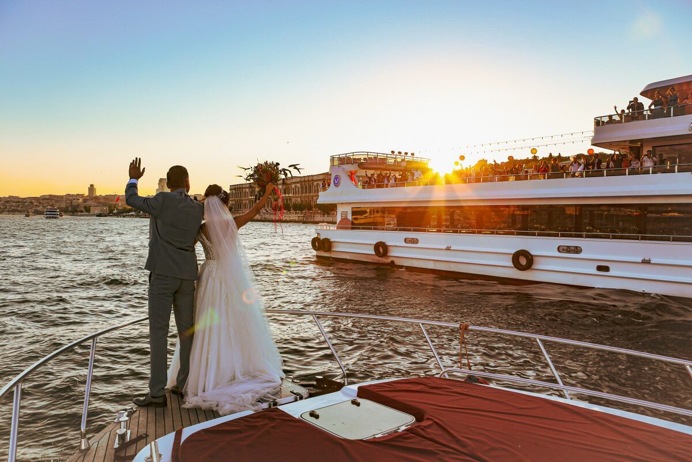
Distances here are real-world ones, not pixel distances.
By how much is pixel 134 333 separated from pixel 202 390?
9.91 m

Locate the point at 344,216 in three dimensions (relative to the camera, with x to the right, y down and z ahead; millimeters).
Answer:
(-87, -851, 28062)

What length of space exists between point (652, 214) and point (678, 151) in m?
2.81

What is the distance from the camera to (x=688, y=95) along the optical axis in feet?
57.6

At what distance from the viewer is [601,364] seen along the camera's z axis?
1013cm

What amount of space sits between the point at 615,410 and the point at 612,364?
839cm

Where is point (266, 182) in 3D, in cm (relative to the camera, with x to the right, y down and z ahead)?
(-86, -52, 503)

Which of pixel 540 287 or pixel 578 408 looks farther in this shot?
pixel 540 287

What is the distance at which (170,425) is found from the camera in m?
3.75

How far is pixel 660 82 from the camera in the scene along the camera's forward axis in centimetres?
2022

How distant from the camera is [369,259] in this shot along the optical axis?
85.7 ft

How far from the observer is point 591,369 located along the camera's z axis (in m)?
9.86

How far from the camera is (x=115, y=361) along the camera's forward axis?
1063cm

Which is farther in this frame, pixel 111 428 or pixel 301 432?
pixel 111 428

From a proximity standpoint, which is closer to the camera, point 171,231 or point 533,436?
point 533,436

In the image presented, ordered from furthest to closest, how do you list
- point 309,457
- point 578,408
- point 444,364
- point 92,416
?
point 444,364, point 92,416, point 578,408, point 309,457

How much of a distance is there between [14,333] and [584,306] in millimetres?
17663

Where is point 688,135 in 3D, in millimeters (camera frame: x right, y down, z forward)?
(12481, -3475, 16969)

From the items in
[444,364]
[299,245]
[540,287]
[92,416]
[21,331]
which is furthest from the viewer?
[299,245]

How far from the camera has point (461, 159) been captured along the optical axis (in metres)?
23.9

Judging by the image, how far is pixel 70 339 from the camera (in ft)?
41.8

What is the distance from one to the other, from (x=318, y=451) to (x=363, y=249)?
942 inches

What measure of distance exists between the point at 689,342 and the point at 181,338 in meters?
12.8
